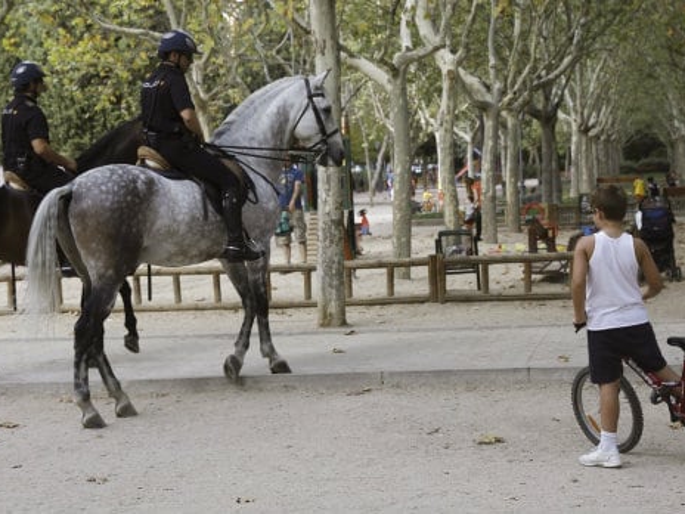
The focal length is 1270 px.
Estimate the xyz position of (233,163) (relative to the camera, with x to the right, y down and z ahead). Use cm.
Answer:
(-92, -79, 1076)

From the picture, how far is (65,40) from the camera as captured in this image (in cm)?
2322

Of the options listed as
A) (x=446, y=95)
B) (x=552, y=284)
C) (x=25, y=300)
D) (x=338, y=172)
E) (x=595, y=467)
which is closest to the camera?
(x=595, y=467)

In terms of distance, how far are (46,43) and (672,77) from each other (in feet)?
141

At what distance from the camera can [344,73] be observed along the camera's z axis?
1921 inches

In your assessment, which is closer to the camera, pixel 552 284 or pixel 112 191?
pixel 112 191

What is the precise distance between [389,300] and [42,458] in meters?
8.38

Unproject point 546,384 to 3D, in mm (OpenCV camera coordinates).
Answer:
(1644, 1027, 10246)

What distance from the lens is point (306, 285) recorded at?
1640cm

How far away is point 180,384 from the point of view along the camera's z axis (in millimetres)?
10772

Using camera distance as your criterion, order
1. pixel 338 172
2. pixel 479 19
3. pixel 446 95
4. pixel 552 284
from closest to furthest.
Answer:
pixel 338 172 → pixel 552 284 → pixel 446 95 → pixel 479 19

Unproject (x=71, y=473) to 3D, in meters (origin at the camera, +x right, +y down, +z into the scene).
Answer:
(-1.67, 1.34, 7.86)

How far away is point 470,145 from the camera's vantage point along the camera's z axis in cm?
6204

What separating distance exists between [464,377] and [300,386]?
4.51ft

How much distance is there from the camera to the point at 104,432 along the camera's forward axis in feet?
30.1

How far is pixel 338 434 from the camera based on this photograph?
28.5ft

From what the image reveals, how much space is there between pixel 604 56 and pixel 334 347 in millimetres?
43162

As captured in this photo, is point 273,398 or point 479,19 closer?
point 273,398

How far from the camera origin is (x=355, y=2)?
29.5 metres

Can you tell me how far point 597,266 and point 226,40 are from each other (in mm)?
23620

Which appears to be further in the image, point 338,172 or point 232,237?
point 338,172

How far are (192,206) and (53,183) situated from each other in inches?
77.6

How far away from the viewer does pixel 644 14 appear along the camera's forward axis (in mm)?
38314
